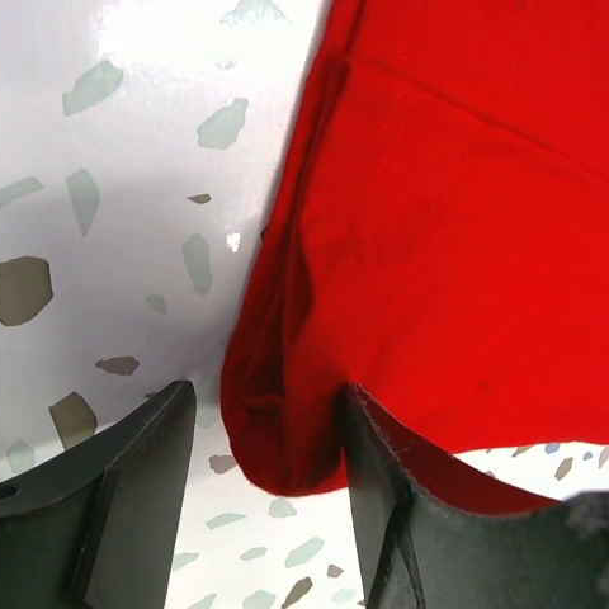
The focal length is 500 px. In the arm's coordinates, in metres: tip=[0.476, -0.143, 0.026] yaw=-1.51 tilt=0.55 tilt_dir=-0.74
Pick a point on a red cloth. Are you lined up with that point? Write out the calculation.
Red cloth: at (476, 256)
Where the gripper would land: (259, 380)
Offset right in the picture: about 0.087 m
Offset up in the picture: about 0.026 m
Picture right, in the arm's axes = (cos(yaw), sin(yaw)) = (cos(-1.51), sin(-1.51)) = (0.061, -0.998)
Picture up, in the arm's axes = (-sin(yaw), cos(yaw)) = (0.998, 0.061)
Move = offset right * picture right + offset up * picture up = 0.087 * (0.061, -0.998) + 0.026 * (0.998, 0.061) = (0.031, -0.085) m
New position = tip + move = (0.476, -0.143) + (0.031, -0.085) = (0.507, -0.228) m
Distance to move = sqrt(0.031^2 + (-0.085)^2) = 0.090 m
Lined up (within 0.02 m)? 0.090 >= 0.02, so no
